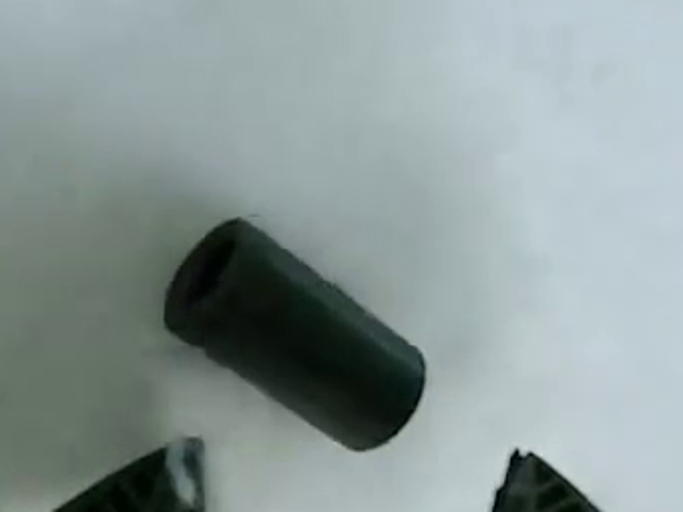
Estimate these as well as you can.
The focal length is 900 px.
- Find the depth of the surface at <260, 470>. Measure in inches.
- 5.4 in.
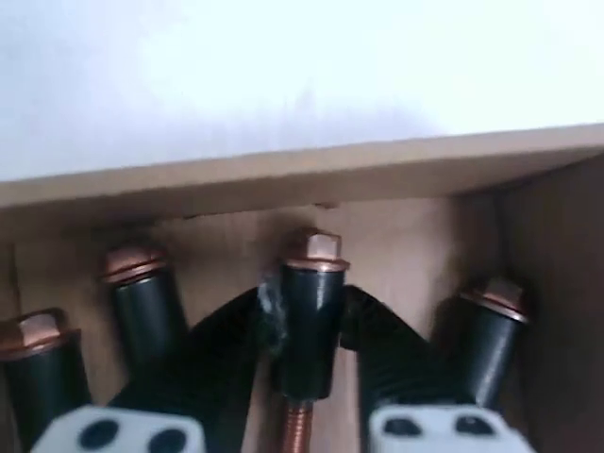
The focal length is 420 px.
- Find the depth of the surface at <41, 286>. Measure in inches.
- 5.2 in.
